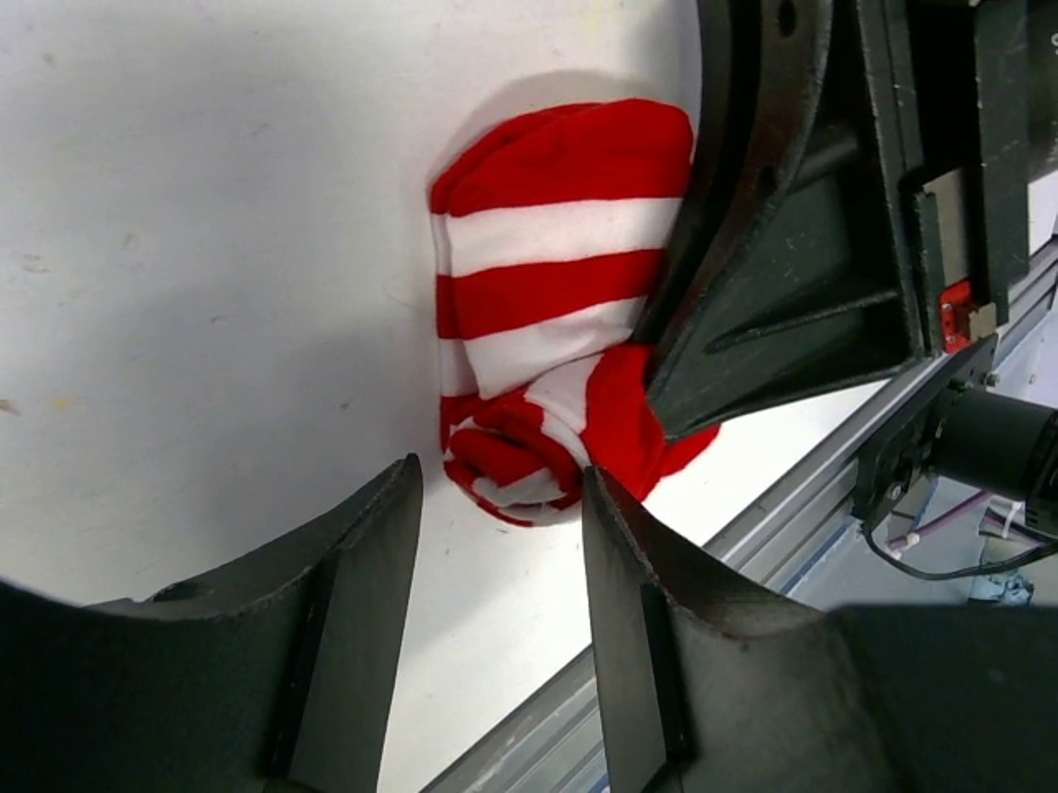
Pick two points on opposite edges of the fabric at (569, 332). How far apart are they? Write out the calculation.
Physical size ≈ 9.1 cm
Edges: (552, 107), (581, 474)
Size in pixels = √((581 - 552)² + (474 - 107)²) = 368 px
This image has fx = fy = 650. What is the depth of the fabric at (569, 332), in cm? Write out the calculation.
Distance = focal length × physical size / size in pixels = 650 × 9.1 / 368 = 16.1 cm
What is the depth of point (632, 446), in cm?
17.7
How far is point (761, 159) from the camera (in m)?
0.15
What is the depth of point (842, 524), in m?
0.40
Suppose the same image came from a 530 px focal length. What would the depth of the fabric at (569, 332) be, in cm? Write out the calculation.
Distance = focal length × physical size / size in pixels = 530 × 9.1 / 368 = 13.1 cm
